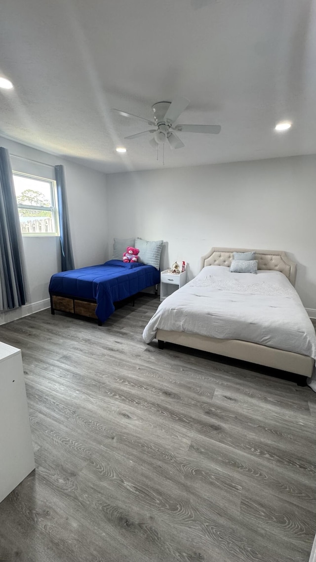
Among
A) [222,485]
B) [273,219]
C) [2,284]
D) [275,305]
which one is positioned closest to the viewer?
[222,485]

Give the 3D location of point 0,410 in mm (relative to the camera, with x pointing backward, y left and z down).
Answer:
(-1108, 773, 635)

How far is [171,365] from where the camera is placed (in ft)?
7.74

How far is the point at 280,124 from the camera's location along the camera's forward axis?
7.93ft

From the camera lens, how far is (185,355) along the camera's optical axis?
2.55 metres

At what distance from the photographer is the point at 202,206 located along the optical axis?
4.24 meters

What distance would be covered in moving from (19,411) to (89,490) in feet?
1.85

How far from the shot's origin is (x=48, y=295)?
3.96 metres

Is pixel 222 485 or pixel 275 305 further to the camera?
pixel 275 305

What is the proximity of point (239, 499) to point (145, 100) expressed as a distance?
9.60 feet

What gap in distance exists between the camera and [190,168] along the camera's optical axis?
4.21 m

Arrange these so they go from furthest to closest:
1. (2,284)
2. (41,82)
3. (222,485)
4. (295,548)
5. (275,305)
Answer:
1. (2,284)
2. (275,305)
3. (41,82)
4. (222,485)
5. (295,548)

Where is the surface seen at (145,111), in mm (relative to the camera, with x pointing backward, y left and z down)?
(-2223, 124, -1667)

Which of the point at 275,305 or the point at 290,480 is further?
the point at 275,305

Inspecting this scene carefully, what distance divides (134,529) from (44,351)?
6.41ft

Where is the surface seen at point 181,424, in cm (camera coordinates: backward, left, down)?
(-163, -17, 104)

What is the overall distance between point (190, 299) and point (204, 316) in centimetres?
32

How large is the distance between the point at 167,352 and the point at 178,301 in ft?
2.00

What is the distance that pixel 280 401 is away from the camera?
1891mm

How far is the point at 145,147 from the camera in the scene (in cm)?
318

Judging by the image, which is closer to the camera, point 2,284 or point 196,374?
point 196,374

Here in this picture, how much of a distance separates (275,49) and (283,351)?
7.28 feet

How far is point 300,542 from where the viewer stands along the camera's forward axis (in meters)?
1.03
